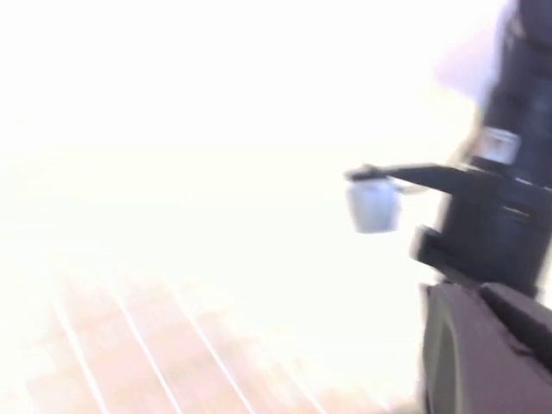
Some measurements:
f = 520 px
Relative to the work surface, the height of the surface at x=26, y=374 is 0 millimetres.
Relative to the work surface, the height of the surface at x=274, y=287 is 0 millimetres.
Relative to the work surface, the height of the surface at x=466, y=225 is 221 millimetres.
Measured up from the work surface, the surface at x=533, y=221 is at 230 millimetres.
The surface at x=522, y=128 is 269 millimetres above the work surface.
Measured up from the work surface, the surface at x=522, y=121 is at 271 millimetres.
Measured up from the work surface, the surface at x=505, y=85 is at 283 millimetres.
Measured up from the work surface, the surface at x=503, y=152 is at 257 millimetres.
